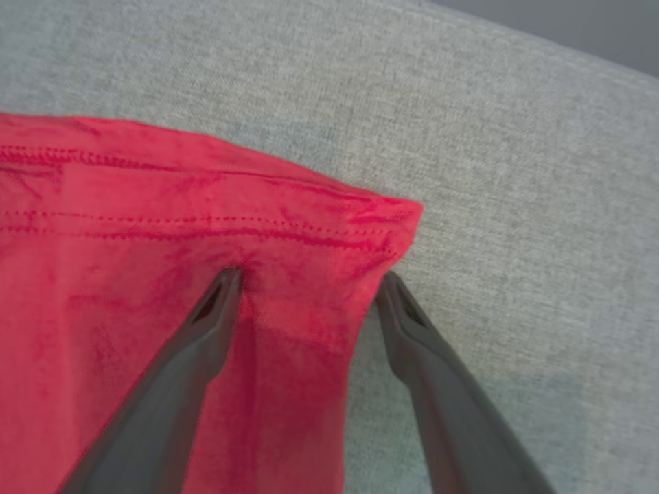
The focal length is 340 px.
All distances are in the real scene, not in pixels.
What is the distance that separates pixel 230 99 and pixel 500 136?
0.090m

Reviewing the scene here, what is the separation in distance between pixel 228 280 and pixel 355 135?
0.063 metres

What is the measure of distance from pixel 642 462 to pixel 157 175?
0.184 metres

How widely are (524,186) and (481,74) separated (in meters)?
0.041

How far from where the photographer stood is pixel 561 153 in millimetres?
118

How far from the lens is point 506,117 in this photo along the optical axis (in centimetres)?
11.7

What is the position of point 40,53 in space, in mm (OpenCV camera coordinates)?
(-107, -72, 110)

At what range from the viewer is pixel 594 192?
0.385ft

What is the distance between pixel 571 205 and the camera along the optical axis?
11.6cm

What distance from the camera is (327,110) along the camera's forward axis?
0.367ft

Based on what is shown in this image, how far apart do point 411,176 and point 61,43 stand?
0.130m

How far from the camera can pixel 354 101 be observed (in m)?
0.113

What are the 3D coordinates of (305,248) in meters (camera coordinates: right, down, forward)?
(-0.008, 0.000, 0.103)

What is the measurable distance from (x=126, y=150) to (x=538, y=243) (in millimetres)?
137

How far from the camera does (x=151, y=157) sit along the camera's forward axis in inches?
4.13

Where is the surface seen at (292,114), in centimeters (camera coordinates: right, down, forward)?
(-1.2, -4.4, 11.1)

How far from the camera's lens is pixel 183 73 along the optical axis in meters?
0.109

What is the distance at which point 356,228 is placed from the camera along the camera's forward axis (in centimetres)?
10.5
